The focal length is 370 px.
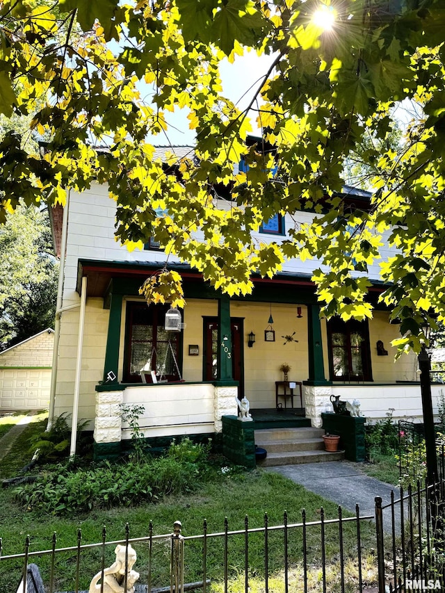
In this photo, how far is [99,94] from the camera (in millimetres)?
2859

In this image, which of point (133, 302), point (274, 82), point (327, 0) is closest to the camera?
point (327, 0)

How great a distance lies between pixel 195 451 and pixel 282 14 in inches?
239

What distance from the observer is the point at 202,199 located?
4.09 meters

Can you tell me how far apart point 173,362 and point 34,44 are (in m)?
7.53

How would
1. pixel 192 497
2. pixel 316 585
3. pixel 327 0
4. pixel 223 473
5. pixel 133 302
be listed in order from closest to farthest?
pixel 327 0
pixel 316 585
pixel 192 497
pixel 223 473
pixel 133 302

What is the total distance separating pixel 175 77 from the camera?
3.23 metres

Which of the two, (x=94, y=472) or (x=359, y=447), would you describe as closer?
(x=94, y=472)

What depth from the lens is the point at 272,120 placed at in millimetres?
3506

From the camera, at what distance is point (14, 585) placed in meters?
3.14

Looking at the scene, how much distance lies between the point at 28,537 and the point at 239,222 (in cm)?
300

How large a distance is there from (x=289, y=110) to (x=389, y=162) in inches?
90.7

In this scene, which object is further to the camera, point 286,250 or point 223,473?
point 223,473

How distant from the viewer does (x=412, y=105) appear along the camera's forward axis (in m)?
7.58

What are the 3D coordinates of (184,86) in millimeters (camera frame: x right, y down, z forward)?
(-312, -1727, 3078)

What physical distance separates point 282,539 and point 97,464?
354cm

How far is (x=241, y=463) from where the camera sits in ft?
21.3

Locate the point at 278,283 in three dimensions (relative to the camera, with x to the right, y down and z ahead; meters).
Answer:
(1.22, -0.27, 8.16)

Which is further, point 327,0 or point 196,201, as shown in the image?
point 196,201

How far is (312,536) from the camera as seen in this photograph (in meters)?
4.07

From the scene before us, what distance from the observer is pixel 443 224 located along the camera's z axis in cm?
344

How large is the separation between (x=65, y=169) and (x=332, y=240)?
2834mm

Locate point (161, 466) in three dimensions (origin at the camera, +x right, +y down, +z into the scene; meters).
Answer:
(-0.92, 2.58, 5.68)
